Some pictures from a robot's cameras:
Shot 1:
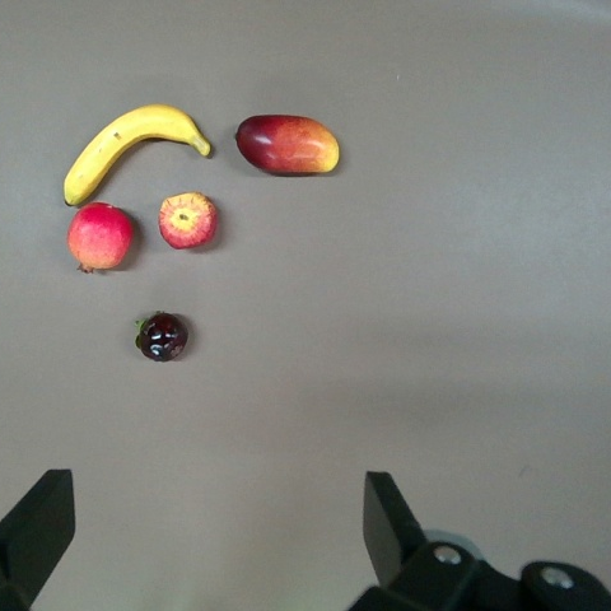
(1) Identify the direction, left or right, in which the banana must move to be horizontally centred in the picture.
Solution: Right
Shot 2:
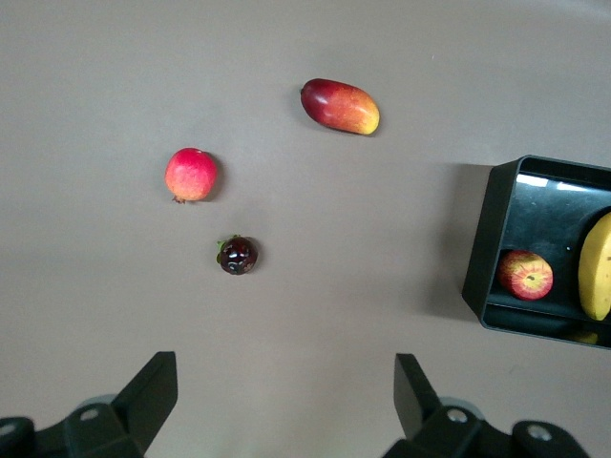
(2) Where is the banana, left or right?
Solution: Right
